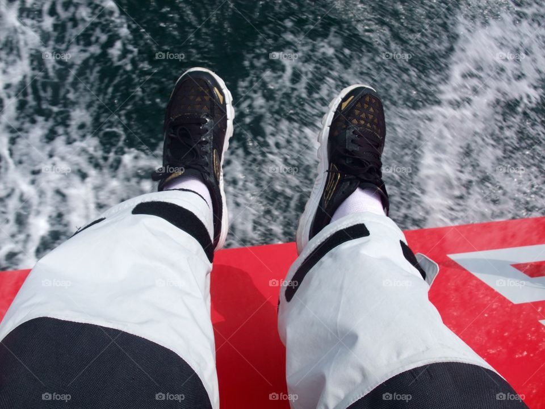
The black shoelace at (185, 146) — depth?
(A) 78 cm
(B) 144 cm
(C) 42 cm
(A) 78 cm

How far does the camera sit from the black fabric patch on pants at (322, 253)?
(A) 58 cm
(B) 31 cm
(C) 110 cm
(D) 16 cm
(A) 58 cm

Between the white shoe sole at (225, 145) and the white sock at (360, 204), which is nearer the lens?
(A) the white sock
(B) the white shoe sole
(A) the white sock

